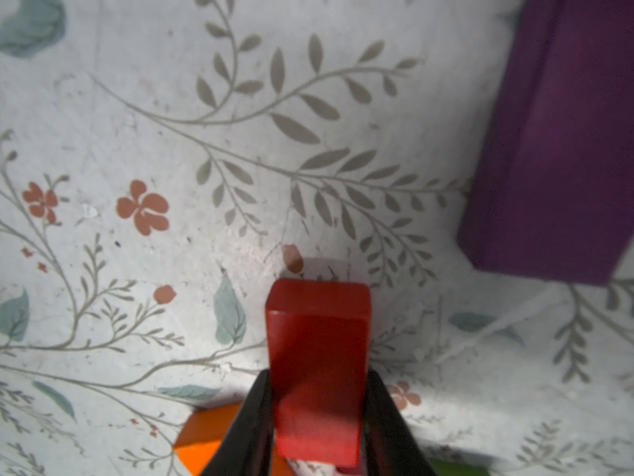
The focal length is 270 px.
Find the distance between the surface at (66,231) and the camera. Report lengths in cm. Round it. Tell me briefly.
Its depth is about 9 centimeters.

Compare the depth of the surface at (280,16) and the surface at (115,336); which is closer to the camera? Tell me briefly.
It's the surface at (280,16).

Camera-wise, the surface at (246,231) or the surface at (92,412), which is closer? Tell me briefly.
That's the surface at (246,231).

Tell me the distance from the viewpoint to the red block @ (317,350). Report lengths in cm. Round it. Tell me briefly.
The camera is 8 centimeters from the red block @ (317,350).

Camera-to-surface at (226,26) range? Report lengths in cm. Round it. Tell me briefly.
The depth is 6 centimeters.

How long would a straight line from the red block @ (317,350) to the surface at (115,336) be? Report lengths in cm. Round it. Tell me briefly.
Close to 8 centimeters.

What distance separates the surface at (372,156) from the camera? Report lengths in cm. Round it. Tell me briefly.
7 centimeters.

